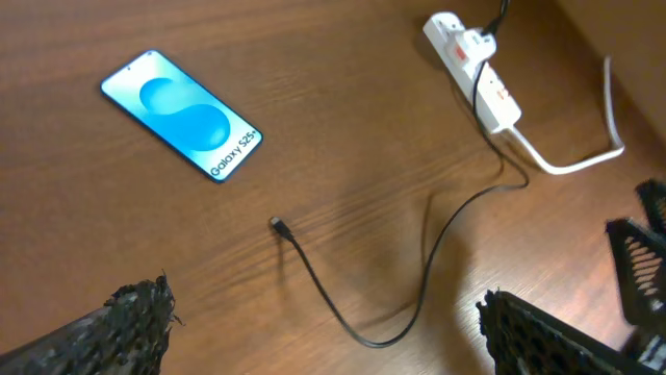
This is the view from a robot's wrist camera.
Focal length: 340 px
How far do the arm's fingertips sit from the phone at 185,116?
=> Around 32.3 centimetres, I'd say.
